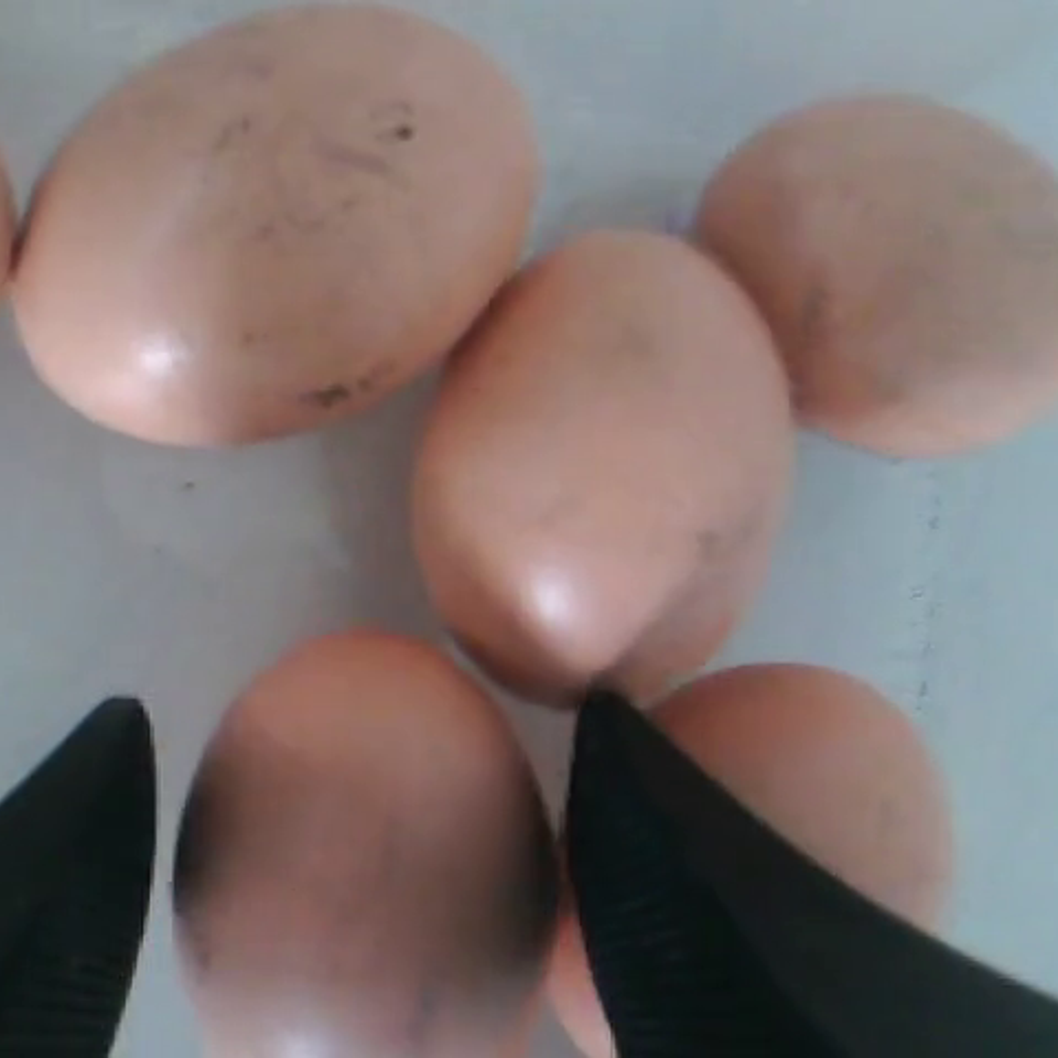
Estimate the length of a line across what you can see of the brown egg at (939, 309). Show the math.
Physical size ≈ 4.5 cm
Endpoints: (821, 104), (1010, 433)
Size in pixels = √((1010 − 821)² + (433 − 104)²) = 379 px
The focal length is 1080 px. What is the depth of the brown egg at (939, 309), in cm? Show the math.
Distance from the camera = focal length × physical size / size in pixels = 1080 × 4.5 / 379 = 12.8 cm
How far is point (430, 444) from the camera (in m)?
0.122
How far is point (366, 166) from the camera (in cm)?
9.9
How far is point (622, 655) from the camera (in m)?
0.113
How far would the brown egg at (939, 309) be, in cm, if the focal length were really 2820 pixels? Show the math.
Distance from the camera = focal length × physical size / size in pixels = 2820 × 4.5 / 379 = 33.5 cm
